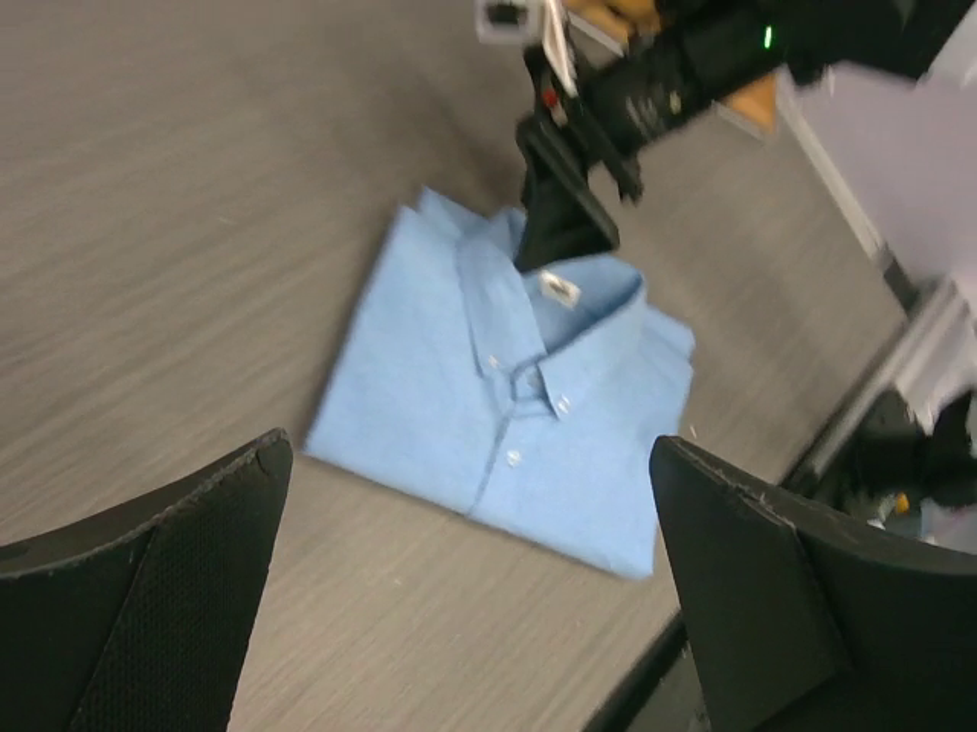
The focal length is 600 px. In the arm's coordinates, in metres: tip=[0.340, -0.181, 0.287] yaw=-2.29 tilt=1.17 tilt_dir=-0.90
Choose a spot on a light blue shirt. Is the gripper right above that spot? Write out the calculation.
Light blue shirt: pixel (504, 397)
Where the gripper would land: (322, 494)
Error right in the picture: about 0.124 m
Error up in the picture: about 0.071 m
Picture right, in the arm's axes = (cos(yaw), sin(yaw)) = (cos(-2.29), sin(-2.29)) = (-0.659, -0.752)
Picture up, in the arm's axes = (-sin(yaw), cos(yaw)) = (0.752, -0.659)
Move = error right * picture right + error up * picture up = 0.124 * (-0.659, -0.752) + 0.071 * (0.752, -0.659) = (-0.028, -0.140) m
New position = tip + move = (0.340, -0.181) + (-0.028, -0.140) = (0.312, -0.321) m
Distance to move = sqrt((-0.028)^2 + (-0.140)^2) = 0.143 m
Lined up (within 0.02 m)? 0.143 >= 0.02, so no
